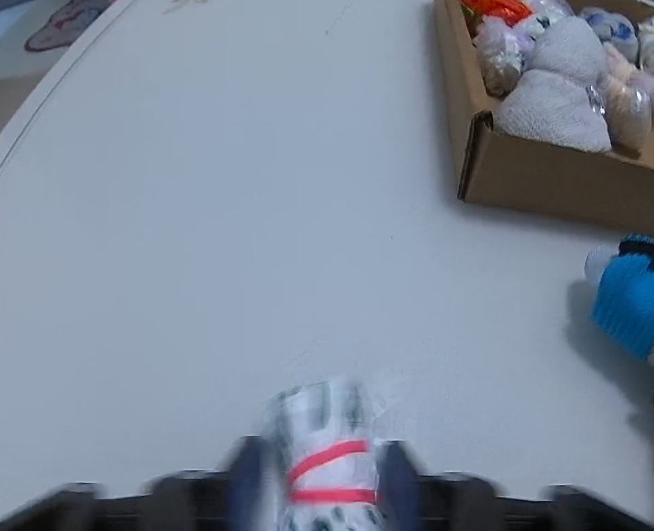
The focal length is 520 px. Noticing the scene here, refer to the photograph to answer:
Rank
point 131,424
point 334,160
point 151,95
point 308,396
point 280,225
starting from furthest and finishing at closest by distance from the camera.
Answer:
point 151,95 > point 334,160 > point 280,225 > point 131,424 > point 308,396

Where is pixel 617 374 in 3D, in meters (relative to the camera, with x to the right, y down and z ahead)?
(0.118, 0.040, 0.182)

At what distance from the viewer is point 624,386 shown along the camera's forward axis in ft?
0.586

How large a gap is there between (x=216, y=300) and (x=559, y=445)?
0.141 m

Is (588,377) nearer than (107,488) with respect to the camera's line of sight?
No

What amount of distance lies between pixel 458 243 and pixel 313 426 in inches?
4.43

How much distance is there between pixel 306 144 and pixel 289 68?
7.2 centimetres

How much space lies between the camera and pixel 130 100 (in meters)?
0.275

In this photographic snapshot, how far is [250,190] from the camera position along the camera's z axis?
23.1 centimetres

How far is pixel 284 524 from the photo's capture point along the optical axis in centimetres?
12.8

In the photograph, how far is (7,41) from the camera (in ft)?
4.272

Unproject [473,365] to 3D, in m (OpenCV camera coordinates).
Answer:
(0.055, 0.036, 0.184)

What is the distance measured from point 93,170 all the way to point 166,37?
13.4 cm

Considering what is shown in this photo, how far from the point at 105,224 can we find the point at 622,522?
0.223 m

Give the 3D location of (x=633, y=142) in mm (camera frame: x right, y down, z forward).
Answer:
(170, -75, 247)

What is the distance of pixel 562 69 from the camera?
0.208 metres

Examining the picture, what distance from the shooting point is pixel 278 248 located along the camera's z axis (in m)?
0.212

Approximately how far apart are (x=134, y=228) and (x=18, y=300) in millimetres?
61

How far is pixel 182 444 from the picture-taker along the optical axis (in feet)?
0.539

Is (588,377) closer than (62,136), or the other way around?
(588,377)

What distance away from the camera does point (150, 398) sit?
0.174 m

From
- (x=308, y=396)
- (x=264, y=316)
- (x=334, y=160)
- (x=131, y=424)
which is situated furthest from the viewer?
(x=334, y=160)
